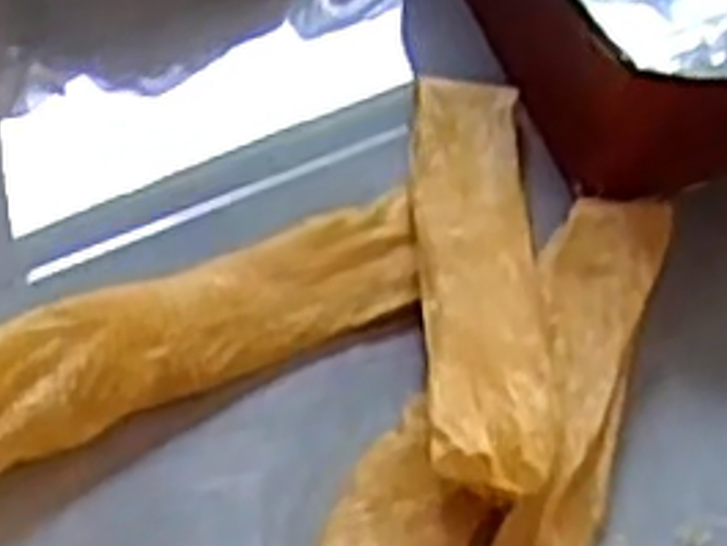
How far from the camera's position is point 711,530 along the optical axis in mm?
845

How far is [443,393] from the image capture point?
0.82m

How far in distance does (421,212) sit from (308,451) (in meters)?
0.16

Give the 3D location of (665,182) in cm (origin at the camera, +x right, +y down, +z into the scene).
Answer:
(18.8, -5.7, 102.2)

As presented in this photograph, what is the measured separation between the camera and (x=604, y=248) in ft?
3.08

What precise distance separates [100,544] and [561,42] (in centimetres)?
42.5

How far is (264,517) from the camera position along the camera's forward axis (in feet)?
2.71

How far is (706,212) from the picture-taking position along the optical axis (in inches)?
40.88

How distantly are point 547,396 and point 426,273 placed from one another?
0.11m

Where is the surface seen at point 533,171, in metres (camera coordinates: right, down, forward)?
(0.104, -0.063, 1.004)

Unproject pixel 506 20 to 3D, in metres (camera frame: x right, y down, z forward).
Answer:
(0.093, -0.165, 1.063)

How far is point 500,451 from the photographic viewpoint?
2.624 ft

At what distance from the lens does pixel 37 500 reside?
32.54 inches

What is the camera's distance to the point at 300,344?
0.90m

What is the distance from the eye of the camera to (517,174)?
3.230ft
